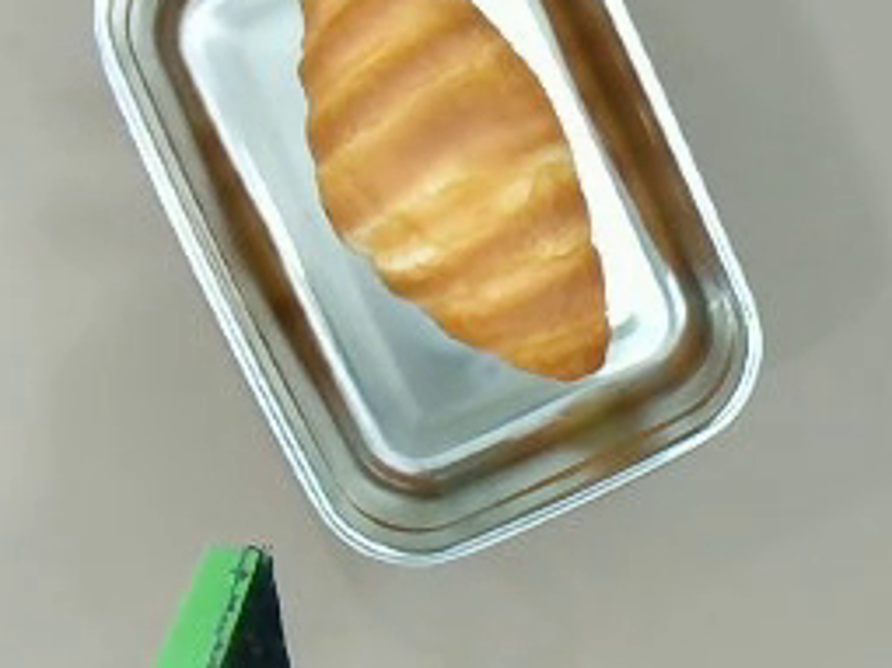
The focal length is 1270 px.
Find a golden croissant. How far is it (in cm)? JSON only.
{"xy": [439, 148], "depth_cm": 32.8}
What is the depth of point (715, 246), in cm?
36.1
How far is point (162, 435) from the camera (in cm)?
37.0
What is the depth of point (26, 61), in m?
0.36
